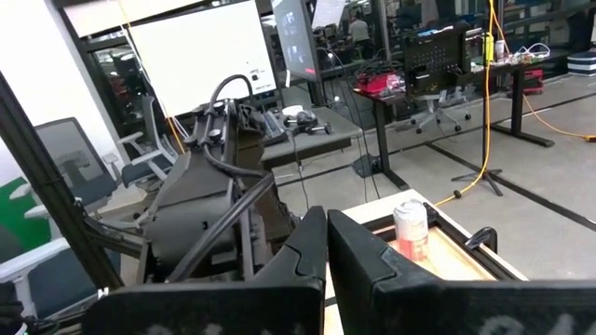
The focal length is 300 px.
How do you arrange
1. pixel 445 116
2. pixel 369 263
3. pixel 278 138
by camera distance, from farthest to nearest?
pixel 445 116
pixel 278 138
pixel 369 263

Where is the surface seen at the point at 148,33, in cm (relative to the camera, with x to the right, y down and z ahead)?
(-147.2, -127.1, 283.0)

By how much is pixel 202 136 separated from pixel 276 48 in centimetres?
325.2

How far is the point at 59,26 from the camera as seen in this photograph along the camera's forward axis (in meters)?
2.826

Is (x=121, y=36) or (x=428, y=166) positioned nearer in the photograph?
(x=428, y=166)

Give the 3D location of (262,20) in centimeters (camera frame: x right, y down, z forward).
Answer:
(-43.1, -151.5, 308.9)

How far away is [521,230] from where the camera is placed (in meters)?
1.819

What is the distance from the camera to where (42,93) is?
2.747m

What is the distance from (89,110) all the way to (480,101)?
4.348 m

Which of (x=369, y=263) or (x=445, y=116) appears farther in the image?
(x=445, y=116)

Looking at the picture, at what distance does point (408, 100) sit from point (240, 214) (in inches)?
89.18

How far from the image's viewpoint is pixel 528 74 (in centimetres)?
381.0

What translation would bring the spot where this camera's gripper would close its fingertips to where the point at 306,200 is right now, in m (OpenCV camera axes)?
(0.015, 0.278, 2.585)

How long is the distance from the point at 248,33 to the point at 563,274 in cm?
305.6

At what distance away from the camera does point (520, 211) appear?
1.978m

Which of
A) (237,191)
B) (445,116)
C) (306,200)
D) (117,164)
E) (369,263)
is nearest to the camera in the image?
(369,263)

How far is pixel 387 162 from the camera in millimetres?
2833

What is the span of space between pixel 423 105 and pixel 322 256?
154.39 inches

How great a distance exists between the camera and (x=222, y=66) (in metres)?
3.053

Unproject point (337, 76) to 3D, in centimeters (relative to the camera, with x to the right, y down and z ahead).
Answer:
(39.6, -106.8, 356.0)

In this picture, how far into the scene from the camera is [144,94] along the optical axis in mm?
3315

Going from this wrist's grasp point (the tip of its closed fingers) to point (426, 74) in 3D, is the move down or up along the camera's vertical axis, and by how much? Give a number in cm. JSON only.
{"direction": "up", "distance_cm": 68.2}

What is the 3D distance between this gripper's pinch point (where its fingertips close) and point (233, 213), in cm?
10.9

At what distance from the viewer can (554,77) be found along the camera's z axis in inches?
169.02

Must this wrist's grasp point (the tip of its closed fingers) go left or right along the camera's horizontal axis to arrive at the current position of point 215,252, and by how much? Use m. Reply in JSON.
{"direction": "left", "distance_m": 0.069}

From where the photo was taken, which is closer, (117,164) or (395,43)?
(117,164)

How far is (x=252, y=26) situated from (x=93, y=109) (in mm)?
1804
